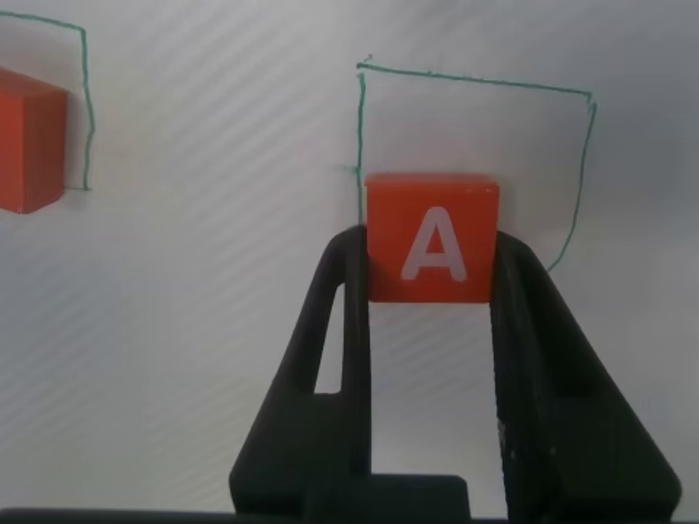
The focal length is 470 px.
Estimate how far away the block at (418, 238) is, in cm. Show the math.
Actual span ≈ 3.0 cm
Opposite edges: (367, 238), (495, 238)
Span in the image = 495 - 367 = 128 px
Depth = focal length · actual span / span in the image = 470 · 3.0 / 128 = 11.0 cm
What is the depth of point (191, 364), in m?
0.150
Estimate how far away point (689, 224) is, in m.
0.126
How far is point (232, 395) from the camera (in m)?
0.155
